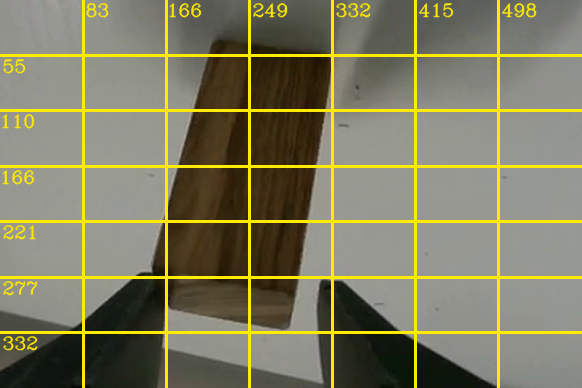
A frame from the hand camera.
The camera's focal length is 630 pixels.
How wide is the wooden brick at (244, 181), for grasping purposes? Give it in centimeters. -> Around 2.9 centimetres.
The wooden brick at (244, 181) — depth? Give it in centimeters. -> Around 13.3 centimetres.
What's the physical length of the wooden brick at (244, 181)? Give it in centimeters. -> Around 6.2 centimetres.
